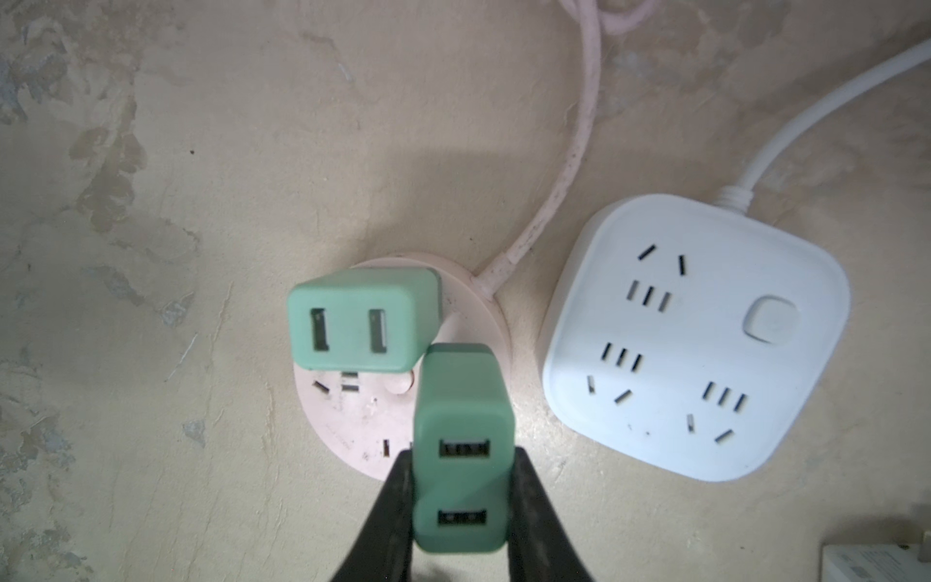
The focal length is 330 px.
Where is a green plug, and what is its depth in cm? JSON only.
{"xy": [463, 413], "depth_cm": 7.8}
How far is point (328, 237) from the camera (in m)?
0.171
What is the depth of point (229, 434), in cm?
19.8
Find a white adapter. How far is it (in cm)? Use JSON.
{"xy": [696, 316], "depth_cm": 12.5}
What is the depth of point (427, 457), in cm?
7.9
